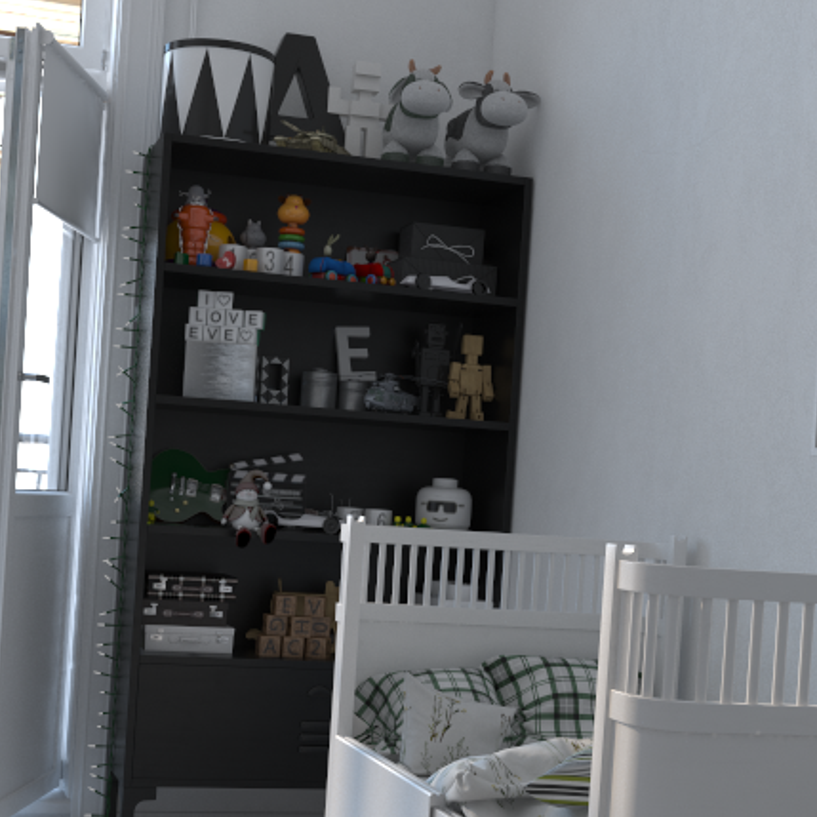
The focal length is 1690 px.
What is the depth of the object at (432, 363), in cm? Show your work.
Endpoints: (429, 324), (435, 416)
Physical size ≈ 23.6 cm
Size in the image = √((435 - 429)² + (416 - 324)²) = 92 px
Distance from the camera = focal length · physical size / size in the image = 1690 · 23.6 / 92 = 433.5 cm
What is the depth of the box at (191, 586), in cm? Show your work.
Endpoints: (145, 585), (235, 589)
Physical size ≈ 21.9 cm
Size in the image = √((235 - 145)² + (589 - 585)²) = 90 px
Distance from the camera = focal length · physical size / size in the image = 1690 · 21.9 / 90 = 411.2 cm
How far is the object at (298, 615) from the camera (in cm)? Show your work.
Endpoints: (245, 634), (338, 634)
Physical size ≈ 23.4 cm
Size in the image = 338 - 245 = 93 px
Distance from the camera = focal length · physical size / size in the image = 1690 · 23.4 / 93 = 425.2 cm
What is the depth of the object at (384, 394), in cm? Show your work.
Endpoints: (337, 389), (444, 396)
Physical size ≈ 26.7 cm
Size in the image = √((444 - 337)² + (396 - 389)²) = 107 px
Distance from the camera = focal length · physical size / size in the image = 1690 · 26.7 / 107 = 421.7 cm
